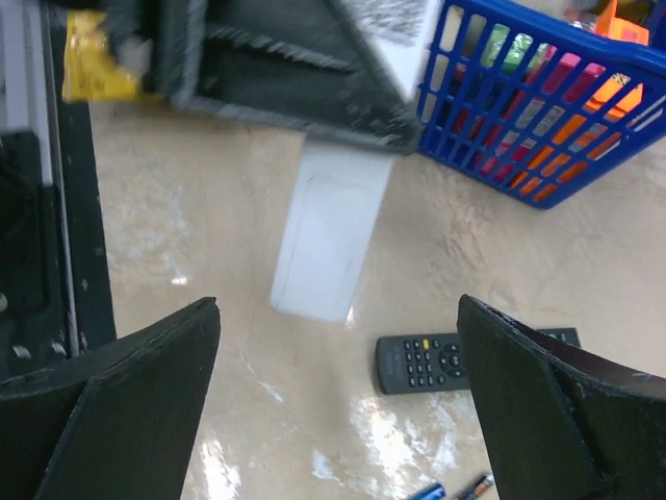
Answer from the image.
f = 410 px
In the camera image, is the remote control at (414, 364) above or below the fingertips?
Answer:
below
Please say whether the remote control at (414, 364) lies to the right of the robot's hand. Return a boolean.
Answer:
true
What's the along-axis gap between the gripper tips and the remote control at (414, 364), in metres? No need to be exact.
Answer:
0.06m
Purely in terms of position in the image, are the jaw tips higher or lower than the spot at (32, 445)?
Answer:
higher
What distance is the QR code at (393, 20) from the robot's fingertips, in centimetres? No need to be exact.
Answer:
10cm
